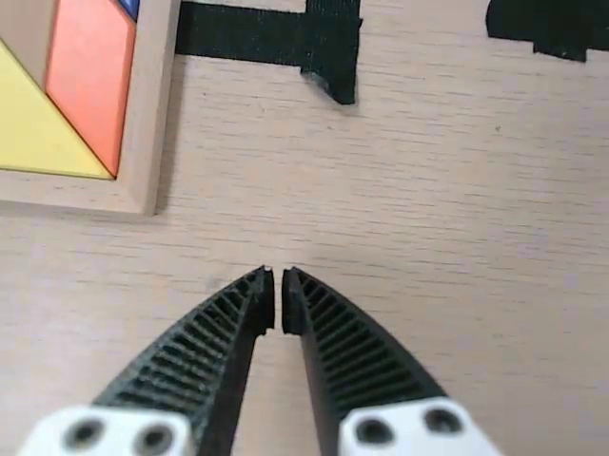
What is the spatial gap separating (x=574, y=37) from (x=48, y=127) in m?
0.177

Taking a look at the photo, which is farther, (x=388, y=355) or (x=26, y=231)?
(x=26, y=231)

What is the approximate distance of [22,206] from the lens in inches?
5.50

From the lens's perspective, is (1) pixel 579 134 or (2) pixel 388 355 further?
(1) pixel 579 134

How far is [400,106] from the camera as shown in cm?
14.5

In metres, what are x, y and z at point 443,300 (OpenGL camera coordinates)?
(0.047, -0.026, -0.142)

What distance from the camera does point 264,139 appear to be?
144 mm

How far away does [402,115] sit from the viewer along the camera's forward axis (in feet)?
0.476

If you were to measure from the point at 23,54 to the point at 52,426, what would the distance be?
0.120 meters

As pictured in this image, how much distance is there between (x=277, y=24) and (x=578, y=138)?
10.8 centimetres

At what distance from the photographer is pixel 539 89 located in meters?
0.147

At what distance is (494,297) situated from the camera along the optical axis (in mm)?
142

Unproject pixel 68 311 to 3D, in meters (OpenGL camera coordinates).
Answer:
(-0.074, -0.029, -0.139)

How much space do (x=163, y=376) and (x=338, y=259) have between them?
69 millimetres

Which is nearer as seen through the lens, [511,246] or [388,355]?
[388,355]

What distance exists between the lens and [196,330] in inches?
3.98

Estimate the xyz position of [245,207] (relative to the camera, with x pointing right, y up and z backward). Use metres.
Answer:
(-0.018, 0.005, -0.143)

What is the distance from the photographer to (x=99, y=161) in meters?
0.136

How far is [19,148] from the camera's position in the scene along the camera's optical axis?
0.137 m

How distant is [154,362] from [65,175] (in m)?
0.078

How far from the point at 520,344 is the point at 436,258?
0.039 metres
